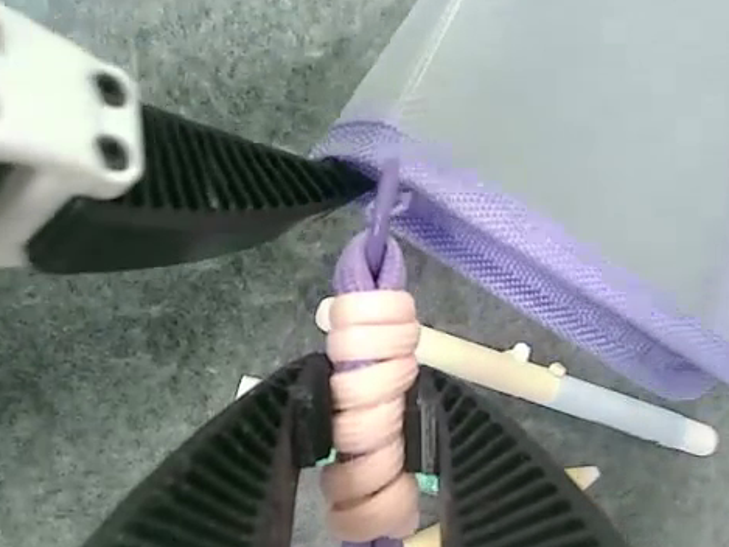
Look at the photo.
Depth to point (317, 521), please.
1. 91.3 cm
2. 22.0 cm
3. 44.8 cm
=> 2
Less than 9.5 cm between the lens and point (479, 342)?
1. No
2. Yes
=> 1
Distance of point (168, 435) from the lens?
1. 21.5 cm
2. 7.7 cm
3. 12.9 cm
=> 1
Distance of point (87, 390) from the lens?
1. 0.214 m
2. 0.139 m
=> 1
